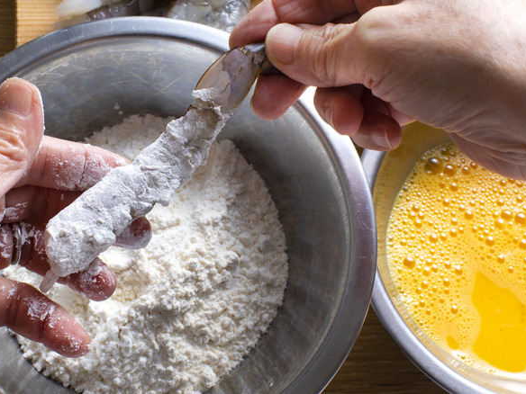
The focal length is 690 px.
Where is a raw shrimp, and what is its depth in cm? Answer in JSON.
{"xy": [150, 168], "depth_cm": 28.8}
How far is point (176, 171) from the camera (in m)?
0.291
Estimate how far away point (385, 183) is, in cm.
35.4
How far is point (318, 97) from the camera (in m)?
0.319
